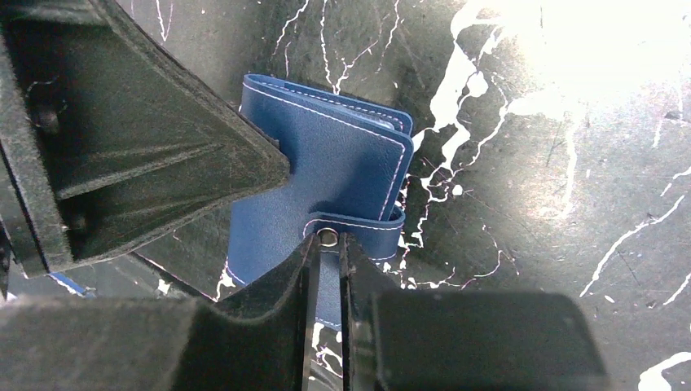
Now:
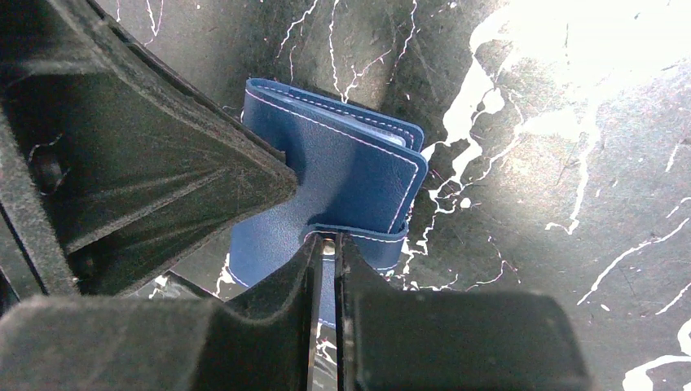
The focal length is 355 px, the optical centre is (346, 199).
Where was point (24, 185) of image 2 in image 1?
[20, 119]
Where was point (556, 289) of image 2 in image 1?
[556, 280]
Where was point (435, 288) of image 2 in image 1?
[433, 284]
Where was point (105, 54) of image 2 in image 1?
[100, 4]
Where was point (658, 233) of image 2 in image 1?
[655, 213]
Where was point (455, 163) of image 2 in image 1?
[445, 149]
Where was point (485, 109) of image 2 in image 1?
[469, 93]
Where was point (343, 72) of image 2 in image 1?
[334, 65]
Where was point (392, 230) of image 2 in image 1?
[384, 216]
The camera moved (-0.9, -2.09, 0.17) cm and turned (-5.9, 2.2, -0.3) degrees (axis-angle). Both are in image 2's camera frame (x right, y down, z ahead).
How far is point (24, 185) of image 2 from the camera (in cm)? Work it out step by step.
Match in image 1: (20, 119)
Lens distortion: small
Without the rotation = (20, 119) rotated by (5.9, -2.2, 0.3) degrees = (-16, 74)
Disparity in y = 74 - 185 = -111 px
Pixels from centre = 74 - 199 = -125 px
Depth = (focal length · move down - pixels from centre · move ahead) / disparity = (355 · (-2.09) - (-125) · 0.17) / (-111) = (-741.95 - (-21.25)) / (-111) = -720.7 / (-111) = 6.5 cm
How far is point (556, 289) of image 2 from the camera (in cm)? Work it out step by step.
Match in image 1: (556, 280)
Lens distortion: small
Without the rotation = (556, 280) rotated by (5.9, -2.2, 0.3) degrees = (534, 242)
Disparity in y = 242 - 289 = -47 px
Pixels from centre = 242 - 199 = 43 px
Depth = (focal length · move down - pixels from centre · move ahead) / disparity = (355 · (-2.09) - 43 · 0.17) / (-47) = (-741.95 - 7.31) / (-47) = -749.26 / (-47) = 15.9 cm
